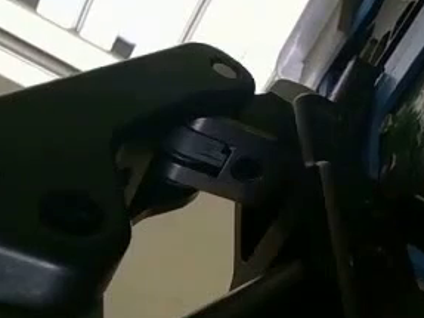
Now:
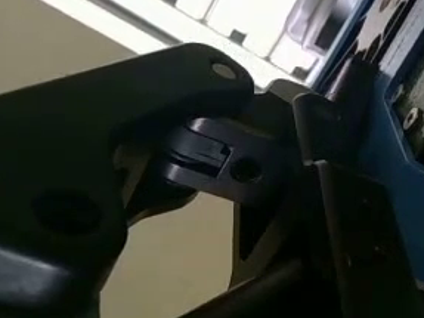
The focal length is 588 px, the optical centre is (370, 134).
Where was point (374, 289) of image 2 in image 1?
on the gripper
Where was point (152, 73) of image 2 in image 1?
on the gripper
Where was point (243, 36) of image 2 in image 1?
hidden
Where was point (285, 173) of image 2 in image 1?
on the gripper
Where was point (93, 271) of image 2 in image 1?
on the gripper
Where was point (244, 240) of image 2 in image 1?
on the gripper
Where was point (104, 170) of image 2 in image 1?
on the gripper
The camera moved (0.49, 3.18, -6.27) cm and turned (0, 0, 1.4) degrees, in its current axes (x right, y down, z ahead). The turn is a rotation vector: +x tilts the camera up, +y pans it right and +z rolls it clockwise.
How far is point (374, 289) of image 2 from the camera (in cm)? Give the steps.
In image 1: it moves with the camera, so can't triangulate
Estimated depth ≈ 7.8 cm
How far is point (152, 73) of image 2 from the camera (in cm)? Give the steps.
In image 1: it moves with the camera, so can't triangulate
Estimated depth ≈ 10.0 cm
